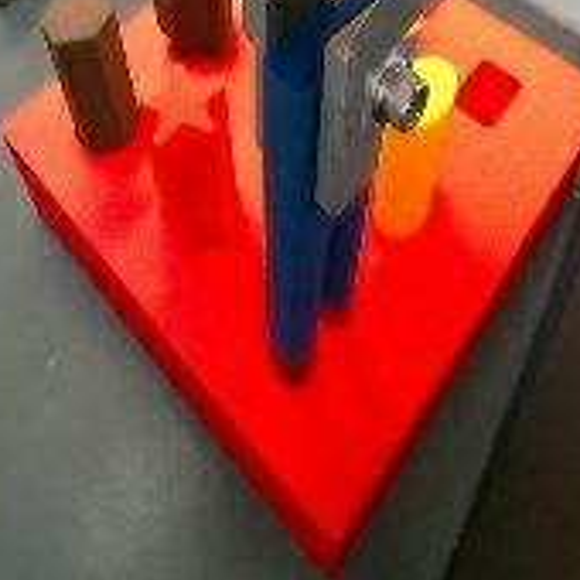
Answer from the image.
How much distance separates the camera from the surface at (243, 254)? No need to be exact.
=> Roughly 9 inches.
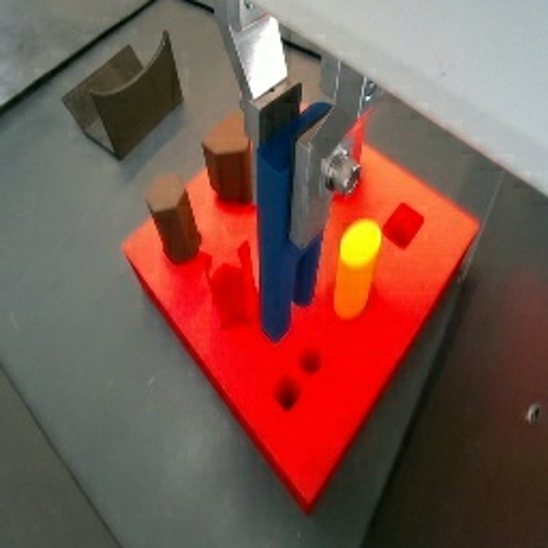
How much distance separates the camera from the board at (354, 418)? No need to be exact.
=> Roughly 9 inches.
